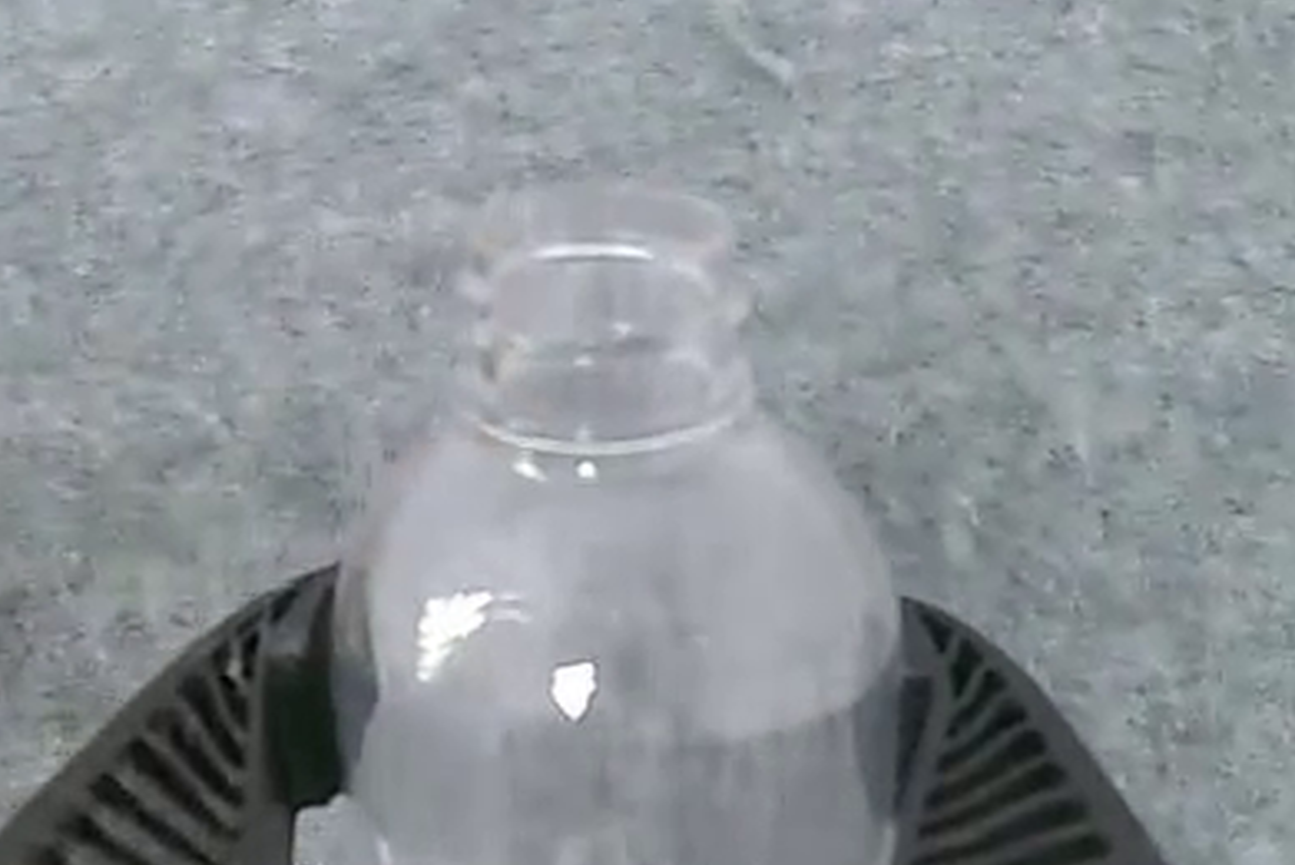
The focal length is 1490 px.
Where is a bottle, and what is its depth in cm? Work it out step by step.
Location: (621, 601)
Edge pixels: (336, 682), (895, 682)
Size in pixels = 895 - 336 = 559 px
True size ≈ 4.6 cm
Distance = focal length * true size / size in pixels = 1490 * 4.6 / 559 = 12.3 cm
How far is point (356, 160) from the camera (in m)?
0.29
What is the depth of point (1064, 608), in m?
0.26
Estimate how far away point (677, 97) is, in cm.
30.7
